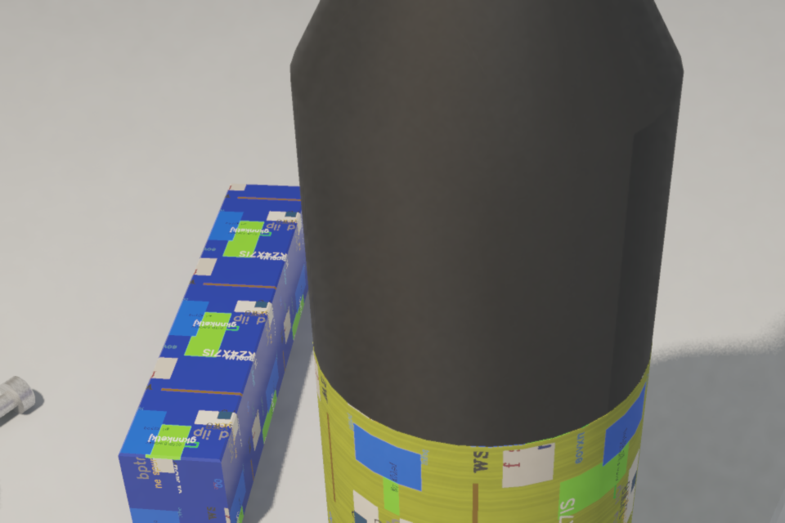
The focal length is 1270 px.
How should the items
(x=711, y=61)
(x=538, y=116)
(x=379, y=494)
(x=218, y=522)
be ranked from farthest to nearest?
1. (x=711, y=61)
2. (x=218, y=522)
3. (x=379, y=494)
4. (x=538, y=116)

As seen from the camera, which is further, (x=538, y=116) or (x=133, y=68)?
(x=133, y=68)

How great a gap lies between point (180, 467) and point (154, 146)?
0.305m

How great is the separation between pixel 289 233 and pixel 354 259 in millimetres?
284

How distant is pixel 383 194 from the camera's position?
26.2 centimetres

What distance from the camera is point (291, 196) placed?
0.584 meters

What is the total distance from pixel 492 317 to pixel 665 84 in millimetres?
61

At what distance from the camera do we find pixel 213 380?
1.581ft

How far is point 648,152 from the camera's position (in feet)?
0.871

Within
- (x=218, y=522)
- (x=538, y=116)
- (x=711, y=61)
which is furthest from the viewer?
(x=711, y=61)

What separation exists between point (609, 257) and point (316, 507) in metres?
0.249

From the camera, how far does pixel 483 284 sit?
0.268 metres

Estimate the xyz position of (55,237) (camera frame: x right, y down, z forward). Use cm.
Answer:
(-17.2, -1.2, 64.6)

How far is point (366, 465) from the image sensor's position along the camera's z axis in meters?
0.315

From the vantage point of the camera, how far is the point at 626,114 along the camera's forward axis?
257 mm

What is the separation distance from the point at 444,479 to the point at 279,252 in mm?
258

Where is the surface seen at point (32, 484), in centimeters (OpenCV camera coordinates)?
(-14.4, 8.9, 50.5)

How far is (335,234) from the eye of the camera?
28.0 cm

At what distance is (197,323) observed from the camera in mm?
510

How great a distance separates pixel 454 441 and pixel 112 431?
26.9 centimetres

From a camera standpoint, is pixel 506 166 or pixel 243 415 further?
pixel 243 415

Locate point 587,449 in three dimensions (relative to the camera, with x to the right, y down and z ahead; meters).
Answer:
(0.047, 0.045, 0.305)

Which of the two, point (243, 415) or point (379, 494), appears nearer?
point (379, 494)
